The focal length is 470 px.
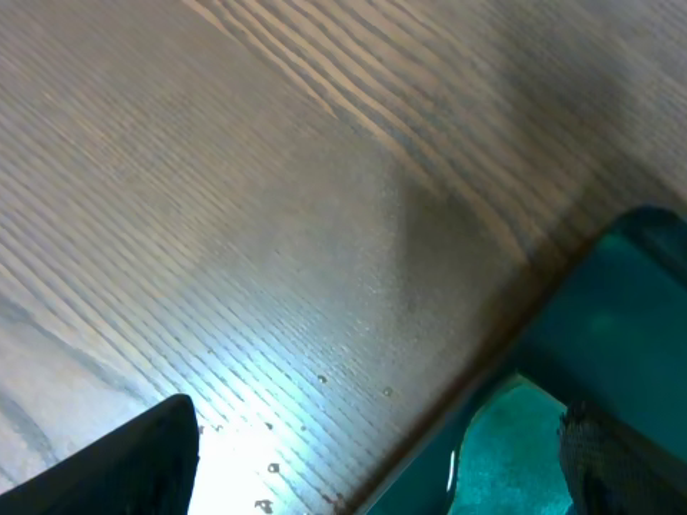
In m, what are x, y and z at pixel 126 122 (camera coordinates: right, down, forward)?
(-0.121, -0.076, 0.270)

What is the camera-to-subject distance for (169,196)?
0.265m

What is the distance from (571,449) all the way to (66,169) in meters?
0.283

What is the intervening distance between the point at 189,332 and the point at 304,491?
0.104 meters

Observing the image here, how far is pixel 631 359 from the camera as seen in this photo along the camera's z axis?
239mm

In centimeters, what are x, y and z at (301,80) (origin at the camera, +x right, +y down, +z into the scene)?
(-2.3, -10.0, 26.6)

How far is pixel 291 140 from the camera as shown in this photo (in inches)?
10.37

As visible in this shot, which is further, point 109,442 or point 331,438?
point 331,438

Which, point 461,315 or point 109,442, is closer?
point 109,442

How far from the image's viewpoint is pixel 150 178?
0.873ft

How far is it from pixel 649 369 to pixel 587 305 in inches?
1.90

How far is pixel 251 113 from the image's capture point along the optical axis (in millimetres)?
266

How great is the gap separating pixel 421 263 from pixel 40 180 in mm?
216

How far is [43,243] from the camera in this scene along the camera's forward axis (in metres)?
0.267

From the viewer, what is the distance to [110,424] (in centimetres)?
25.6

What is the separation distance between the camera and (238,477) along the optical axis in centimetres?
24.9

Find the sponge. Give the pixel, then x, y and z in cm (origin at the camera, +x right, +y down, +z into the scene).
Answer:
(513, 451), at (8.1, 9.2, 21.4)
